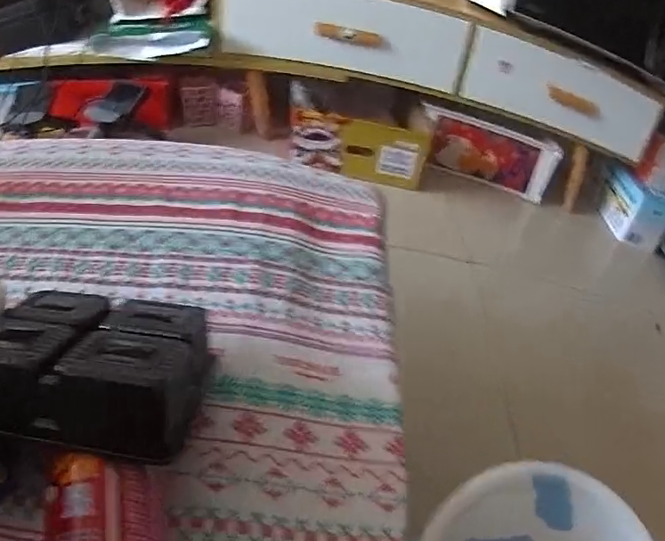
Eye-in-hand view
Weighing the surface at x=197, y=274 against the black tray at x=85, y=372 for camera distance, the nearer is the black tray at x=85, y=372.
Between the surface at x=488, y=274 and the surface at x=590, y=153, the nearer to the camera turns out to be the surface at x=488, y=274.
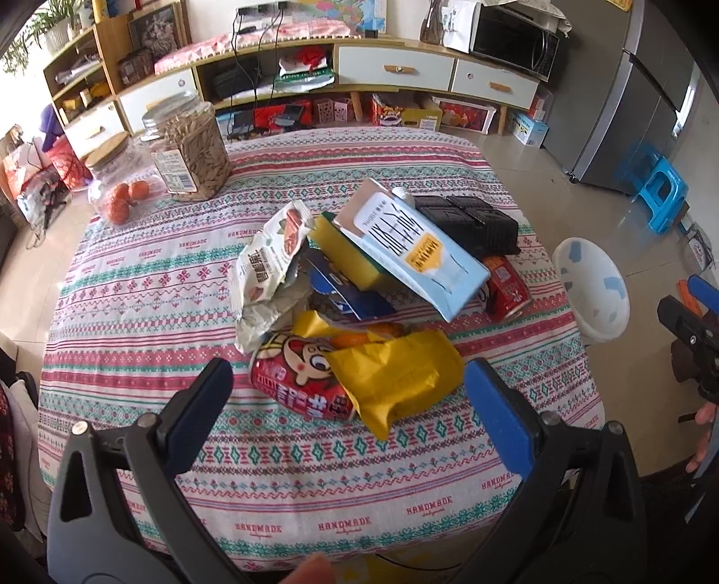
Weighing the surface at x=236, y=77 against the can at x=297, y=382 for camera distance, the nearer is the can at x=297, y=382.
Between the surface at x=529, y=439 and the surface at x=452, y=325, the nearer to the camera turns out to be the surface at x=529, y=439.
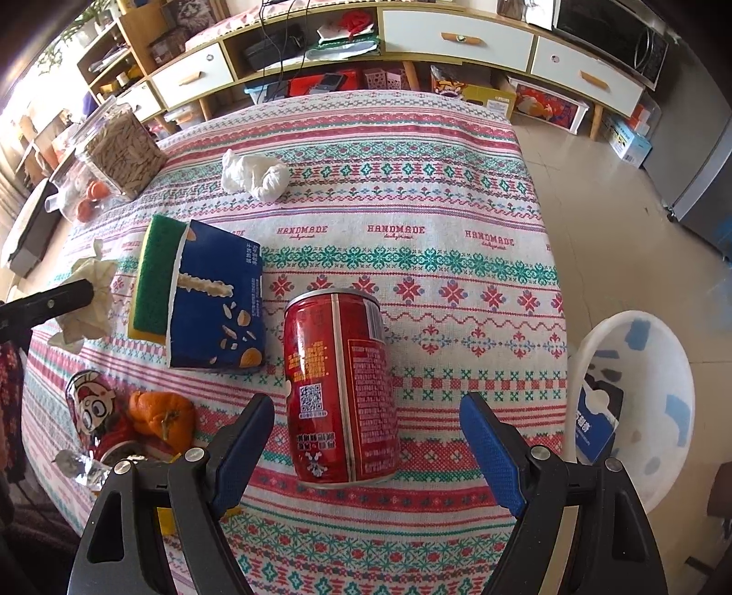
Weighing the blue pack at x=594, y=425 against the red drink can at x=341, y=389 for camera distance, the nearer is the red drink can.
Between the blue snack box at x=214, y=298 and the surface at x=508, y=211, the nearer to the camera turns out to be the blue snack box at x=214, y=298.
